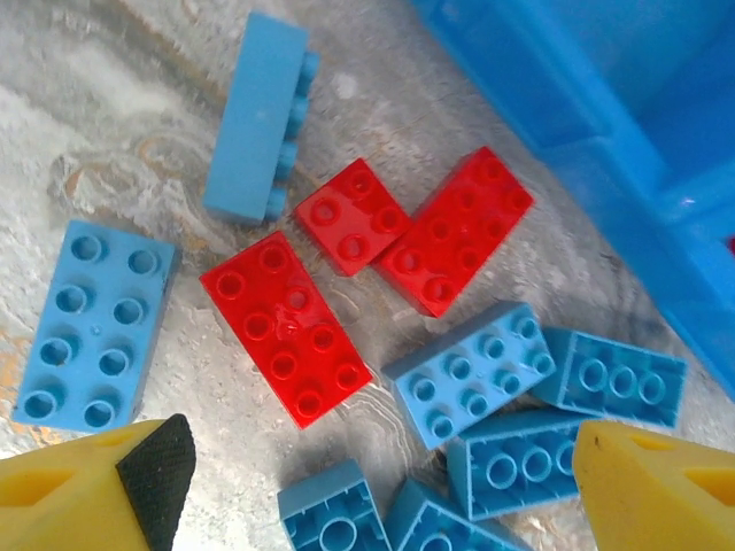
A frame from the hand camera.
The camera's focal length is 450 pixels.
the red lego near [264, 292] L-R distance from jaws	left by 39 mm
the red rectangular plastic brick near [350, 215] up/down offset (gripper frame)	up by 22 mm
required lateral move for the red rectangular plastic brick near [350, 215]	left
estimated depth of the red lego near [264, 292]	153 mm
